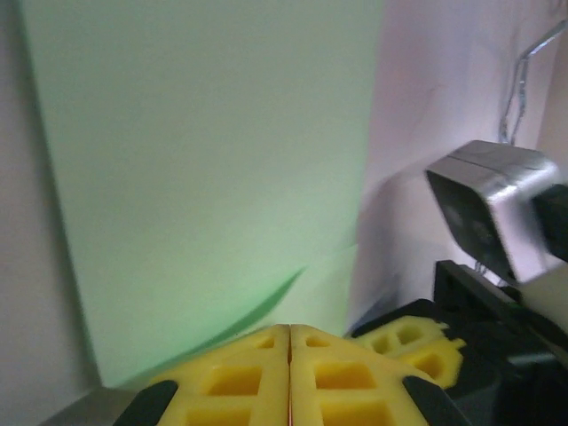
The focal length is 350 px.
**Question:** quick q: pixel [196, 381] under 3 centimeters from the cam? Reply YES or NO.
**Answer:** NO.

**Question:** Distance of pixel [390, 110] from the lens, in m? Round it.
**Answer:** ~0.14 meters.

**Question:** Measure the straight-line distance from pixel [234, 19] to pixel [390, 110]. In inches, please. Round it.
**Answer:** ~3 inches.

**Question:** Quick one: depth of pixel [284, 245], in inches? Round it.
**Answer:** ~4 inches.

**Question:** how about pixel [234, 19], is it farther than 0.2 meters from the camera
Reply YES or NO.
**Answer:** NO.

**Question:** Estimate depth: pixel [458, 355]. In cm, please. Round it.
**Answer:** ~12 centimeters.

